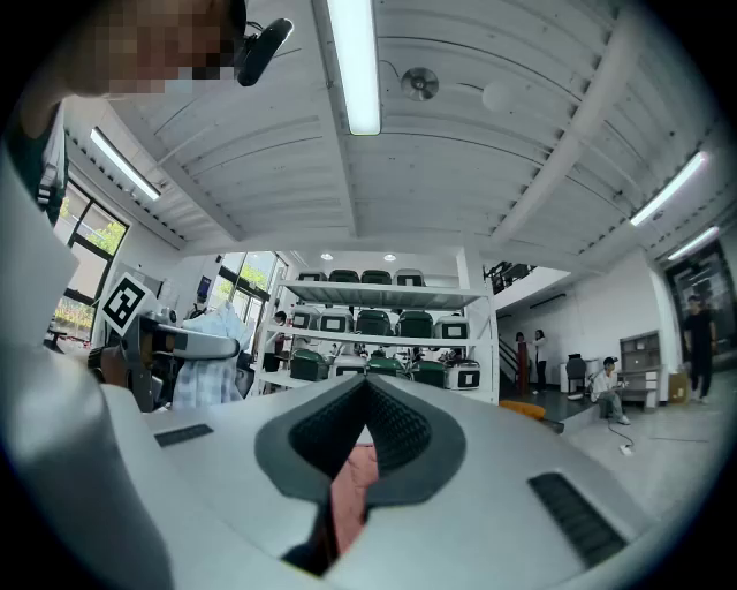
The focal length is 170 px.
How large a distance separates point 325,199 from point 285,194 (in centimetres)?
49.5

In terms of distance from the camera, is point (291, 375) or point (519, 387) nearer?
point (291, 375)

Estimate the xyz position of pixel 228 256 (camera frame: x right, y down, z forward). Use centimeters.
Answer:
(-420.1, -105.8, 429.1)

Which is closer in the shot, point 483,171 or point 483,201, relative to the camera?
point 483,171

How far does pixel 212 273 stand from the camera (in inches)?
141.88

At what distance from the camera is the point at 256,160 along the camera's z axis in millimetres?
1318

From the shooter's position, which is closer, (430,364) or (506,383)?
(430,364)

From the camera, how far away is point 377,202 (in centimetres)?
187.6

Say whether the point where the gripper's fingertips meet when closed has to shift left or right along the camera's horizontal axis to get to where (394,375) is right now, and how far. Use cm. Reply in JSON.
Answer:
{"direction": "right", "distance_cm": 20.0}

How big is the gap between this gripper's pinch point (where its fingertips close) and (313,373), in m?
1.47

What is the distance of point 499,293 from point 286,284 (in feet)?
18.25

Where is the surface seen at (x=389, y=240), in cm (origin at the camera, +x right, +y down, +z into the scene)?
(26.6, -67.4, 220.4)

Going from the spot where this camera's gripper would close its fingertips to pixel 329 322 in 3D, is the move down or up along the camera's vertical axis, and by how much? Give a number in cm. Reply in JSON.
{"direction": "down", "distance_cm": 22.4}

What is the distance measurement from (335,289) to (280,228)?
1.59 metres

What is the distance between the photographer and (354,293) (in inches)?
65.54

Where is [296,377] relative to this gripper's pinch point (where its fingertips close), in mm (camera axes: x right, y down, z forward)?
(-617, 680, 1228)

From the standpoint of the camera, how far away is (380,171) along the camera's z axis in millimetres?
1484

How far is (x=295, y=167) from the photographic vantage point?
1.45m

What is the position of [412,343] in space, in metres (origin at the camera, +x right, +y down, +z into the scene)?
(0.330, 0.397, 1.269)

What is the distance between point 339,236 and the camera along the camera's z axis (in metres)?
2.27

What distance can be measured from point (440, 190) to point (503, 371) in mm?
5302

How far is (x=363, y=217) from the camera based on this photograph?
2.11m

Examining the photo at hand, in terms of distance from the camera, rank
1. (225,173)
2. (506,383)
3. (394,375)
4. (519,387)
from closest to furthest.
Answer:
(394,375) → (225,173) → (519,387) → (506,383)

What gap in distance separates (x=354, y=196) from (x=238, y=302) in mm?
5338

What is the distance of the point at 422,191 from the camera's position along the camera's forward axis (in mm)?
1671

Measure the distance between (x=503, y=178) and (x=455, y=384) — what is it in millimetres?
2001

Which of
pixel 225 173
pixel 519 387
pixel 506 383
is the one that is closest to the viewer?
pixel 225 173
